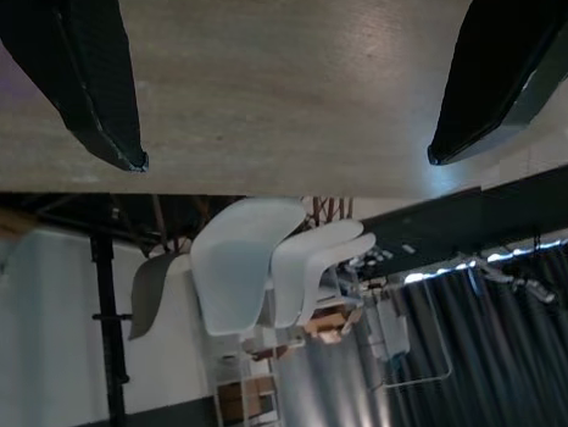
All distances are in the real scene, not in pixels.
### Pixel (228,10) from pixel (455,110), distance?
Pixel (228,10) and pixel (455,110) are 29.1cm apart.

### Pixel (267,162) from pixel (49,20), distance?
Pixel (267,162) and pixel (49,20) are 55.5cm apart.

### Pixel (181,168) from pixel (215,15), distance?
Pixel (181,168) and pixel (215,15) are 25.3cm apart.

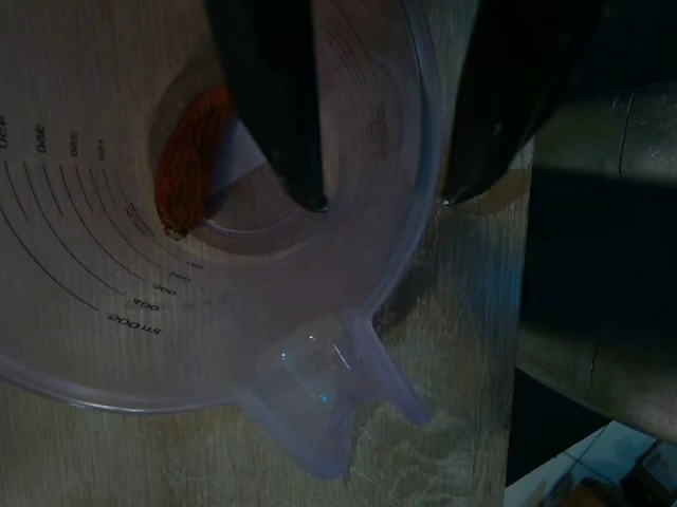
### Pixel (105,332) from pixel (105,340), distance?
Pixel (105,332) and pixel (105,340) are 0.4cm apart.

### Pixel (242,73) from pixel (502,389), distance?
Pixel (242,73) and pixel (502,389) are 20.3cm apart.

### Pixel (358,427) from pixel (74,205), distance?
Pixel (358,427) and pixel (74,205) are 15.8cm apart.

